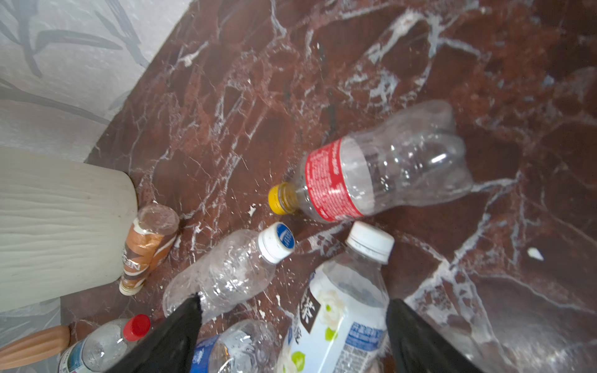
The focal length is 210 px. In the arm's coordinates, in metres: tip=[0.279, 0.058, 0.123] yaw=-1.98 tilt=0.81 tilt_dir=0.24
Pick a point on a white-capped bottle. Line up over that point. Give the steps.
White-capped bottle: at (233, 272)
Where the gripper would land: (335, 277)
Error right in the picture: about -0.095 m
Error up in the picture: about -0.006 m, ignoring height (the point only appears above the landing spot because of the viewpoint)
Picture right, in the arm's axes = (cos(yaw), sin(yaw)) = (cos(-1.98), sin(-1.98)) = (-0.398, -0.917)
Picture up, in the arm's axes = (-sin(yaw), cos(yaw)) = (0.917, -0.398)
Move = error right * picture right + error up * picture up = -0.095 * (-0.398, -0.917) + (-0.006) * (0.917, -0.398) = (0.032, 0.090) m
Goal = tip + move = (0.279, 0.058) + (0.032, 0.090) = (0.311, 0.148) m
Length of the move = sqrt(0.032^2 + 0.090^2) = 0.096 m
Lined up to begin with (within 0.02 m)? 0.096 >= 0.02, so no
